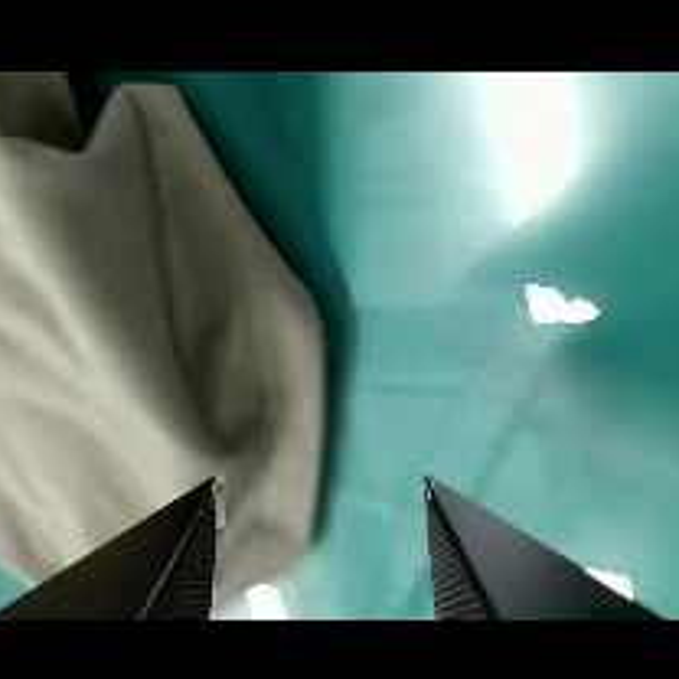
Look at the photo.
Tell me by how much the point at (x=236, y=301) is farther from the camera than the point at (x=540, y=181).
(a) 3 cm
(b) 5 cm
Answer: b
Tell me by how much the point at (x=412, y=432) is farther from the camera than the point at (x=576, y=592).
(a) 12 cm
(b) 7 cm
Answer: a
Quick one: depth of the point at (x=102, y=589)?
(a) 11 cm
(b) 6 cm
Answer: a
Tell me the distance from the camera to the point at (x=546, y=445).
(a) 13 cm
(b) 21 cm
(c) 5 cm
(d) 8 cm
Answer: b
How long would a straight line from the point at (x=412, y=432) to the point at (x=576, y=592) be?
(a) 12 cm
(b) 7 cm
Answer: a
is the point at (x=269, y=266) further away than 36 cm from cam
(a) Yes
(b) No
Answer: b
